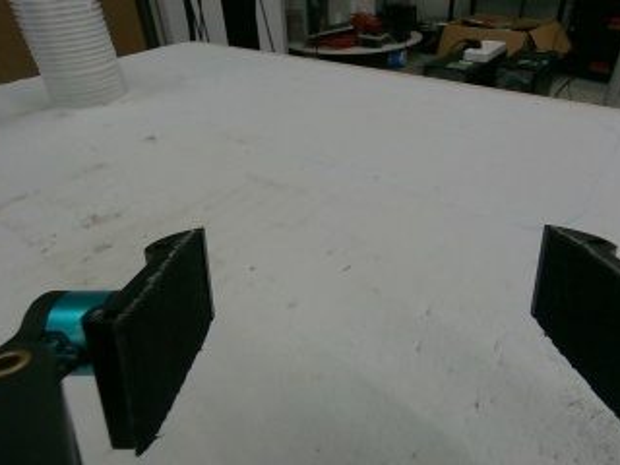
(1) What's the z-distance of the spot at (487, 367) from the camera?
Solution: 143 mm.
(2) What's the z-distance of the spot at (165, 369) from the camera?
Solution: 77 mm.
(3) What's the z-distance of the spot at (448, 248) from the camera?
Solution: 196 mm.
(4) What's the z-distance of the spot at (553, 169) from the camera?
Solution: 248 mm.
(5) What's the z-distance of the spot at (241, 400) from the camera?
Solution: 140 mm.
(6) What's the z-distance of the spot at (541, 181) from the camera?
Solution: 238 mm.
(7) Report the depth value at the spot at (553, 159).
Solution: 257 mm.
